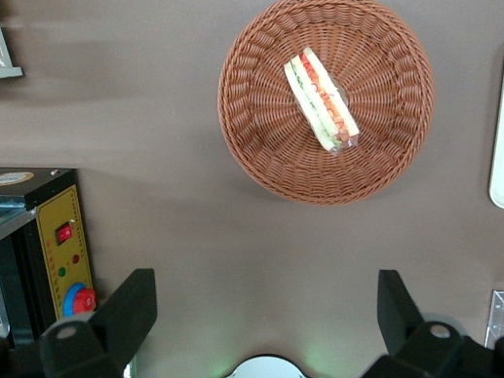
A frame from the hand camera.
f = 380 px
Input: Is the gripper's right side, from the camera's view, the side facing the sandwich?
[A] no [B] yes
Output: [B]
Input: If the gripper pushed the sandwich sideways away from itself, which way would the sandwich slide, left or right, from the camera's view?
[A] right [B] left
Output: [A]
